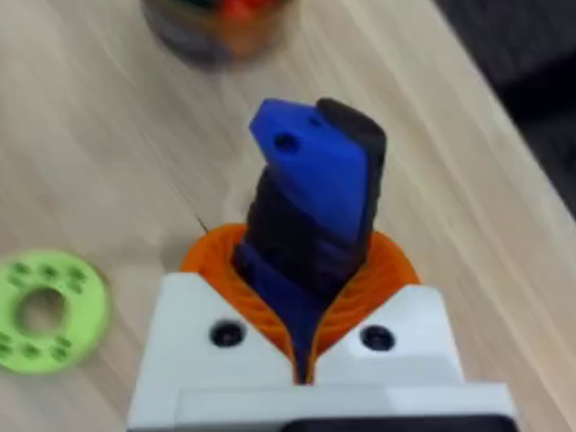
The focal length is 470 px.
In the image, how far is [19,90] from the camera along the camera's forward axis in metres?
0.365

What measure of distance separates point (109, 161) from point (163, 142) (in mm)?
45

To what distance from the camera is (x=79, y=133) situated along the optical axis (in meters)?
0.372

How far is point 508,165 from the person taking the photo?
1.564 feet

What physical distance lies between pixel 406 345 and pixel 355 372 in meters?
0.017

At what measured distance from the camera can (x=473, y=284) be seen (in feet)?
1.495

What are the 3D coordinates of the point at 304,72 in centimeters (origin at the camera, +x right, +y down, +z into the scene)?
(1.5, -13.1, 42.9)

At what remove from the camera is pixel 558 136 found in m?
1.610

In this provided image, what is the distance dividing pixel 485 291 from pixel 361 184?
0.361 metres

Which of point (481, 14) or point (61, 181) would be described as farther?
point (481, 14)

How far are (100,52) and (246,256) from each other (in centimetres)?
30.0

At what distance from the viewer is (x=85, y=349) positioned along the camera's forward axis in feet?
1.118

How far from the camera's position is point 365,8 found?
44.9 centimetres

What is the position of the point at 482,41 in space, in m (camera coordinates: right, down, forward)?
(0.648, -0.581, 1.558)

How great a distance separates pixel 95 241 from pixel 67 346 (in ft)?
0.262

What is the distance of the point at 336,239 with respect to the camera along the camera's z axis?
0.155 meters

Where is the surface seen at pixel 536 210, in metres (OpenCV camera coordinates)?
(0.254, -0.006, 0.482)

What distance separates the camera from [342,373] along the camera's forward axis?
107 millimetres

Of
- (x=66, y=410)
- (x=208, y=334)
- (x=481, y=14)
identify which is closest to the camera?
(x=208, y=334)

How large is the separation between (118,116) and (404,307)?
0.323m

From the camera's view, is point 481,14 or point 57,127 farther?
point 481,14

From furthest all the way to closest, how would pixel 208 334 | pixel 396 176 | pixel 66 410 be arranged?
pixel 396 176, pixel 66 410, pixel 208 334

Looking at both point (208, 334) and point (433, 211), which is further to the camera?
point (433, 211)
